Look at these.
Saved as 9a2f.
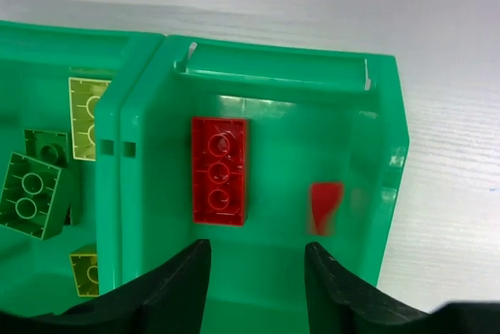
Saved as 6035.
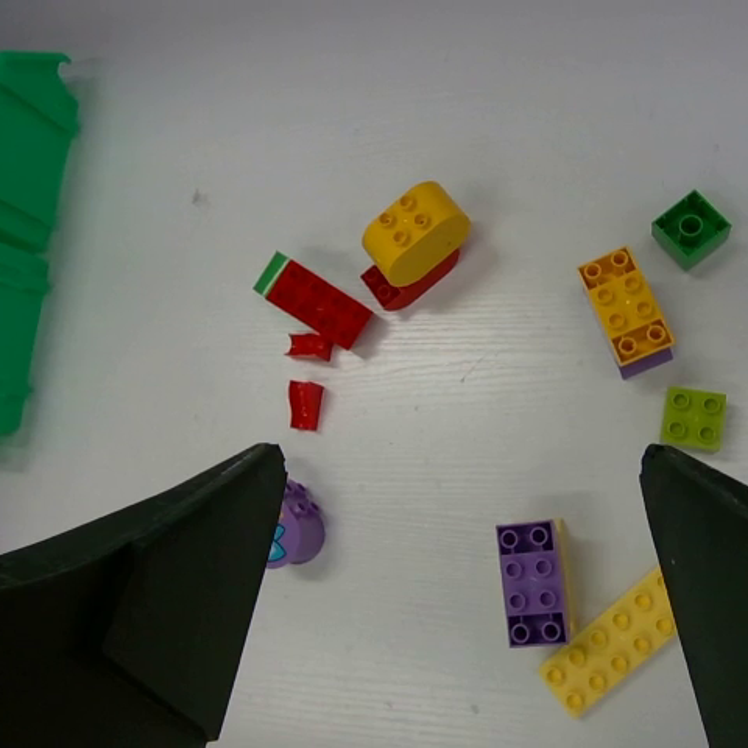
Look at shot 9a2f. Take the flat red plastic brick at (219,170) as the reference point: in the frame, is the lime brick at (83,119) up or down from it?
up
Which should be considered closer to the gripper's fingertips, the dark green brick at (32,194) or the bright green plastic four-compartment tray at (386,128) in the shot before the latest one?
the bright green plastic four-compartment tray
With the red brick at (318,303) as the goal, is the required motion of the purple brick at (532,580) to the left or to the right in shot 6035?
left
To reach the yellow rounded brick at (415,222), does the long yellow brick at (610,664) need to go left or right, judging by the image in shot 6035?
left
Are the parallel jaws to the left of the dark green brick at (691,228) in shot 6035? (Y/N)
Y
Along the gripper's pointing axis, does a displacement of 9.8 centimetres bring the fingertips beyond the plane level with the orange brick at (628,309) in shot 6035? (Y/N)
N
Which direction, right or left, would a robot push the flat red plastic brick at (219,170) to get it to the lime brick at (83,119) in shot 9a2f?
left
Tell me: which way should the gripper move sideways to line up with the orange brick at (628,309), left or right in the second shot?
right
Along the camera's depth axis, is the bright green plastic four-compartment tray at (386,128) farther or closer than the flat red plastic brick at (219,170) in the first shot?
closer
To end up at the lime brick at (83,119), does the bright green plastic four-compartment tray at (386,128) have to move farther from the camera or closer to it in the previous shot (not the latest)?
farther
